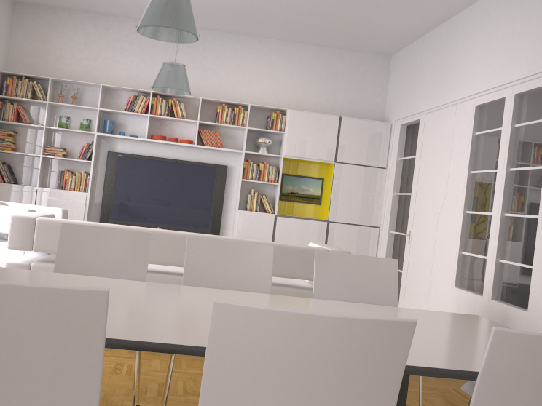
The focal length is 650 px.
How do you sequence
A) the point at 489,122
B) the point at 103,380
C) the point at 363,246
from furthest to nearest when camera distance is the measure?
the point at 363,246, the point at 489,122, the point at 103,380

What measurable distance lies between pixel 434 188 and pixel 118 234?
4.77 meters

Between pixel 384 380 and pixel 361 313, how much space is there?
130 centimetres

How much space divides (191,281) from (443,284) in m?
4.13

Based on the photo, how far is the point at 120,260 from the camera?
3.37 metres

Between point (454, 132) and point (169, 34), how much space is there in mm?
3574

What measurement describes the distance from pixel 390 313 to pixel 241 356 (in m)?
1.61

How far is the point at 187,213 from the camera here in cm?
892

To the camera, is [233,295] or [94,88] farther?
[94,88]

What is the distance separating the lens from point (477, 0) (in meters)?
6.77

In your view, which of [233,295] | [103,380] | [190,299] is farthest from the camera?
[103,380]

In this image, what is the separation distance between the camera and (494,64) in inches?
247

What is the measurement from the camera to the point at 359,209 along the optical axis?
905cm

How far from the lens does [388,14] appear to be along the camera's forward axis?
7.54m

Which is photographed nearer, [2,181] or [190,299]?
[190,299]

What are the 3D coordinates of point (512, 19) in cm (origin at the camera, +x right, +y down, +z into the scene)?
(222, -169, 602)

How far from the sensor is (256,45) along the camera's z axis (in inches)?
362

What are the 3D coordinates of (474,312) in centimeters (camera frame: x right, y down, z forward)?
(189, 102, 609)

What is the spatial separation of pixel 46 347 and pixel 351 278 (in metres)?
2.35

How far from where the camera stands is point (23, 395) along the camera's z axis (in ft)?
4.67

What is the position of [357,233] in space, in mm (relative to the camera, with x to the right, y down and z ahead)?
(1200, 431, 9052)

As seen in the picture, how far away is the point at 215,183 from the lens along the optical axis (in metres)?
8.97

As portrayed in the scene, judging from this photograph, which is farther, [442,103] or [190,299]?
[442,103]
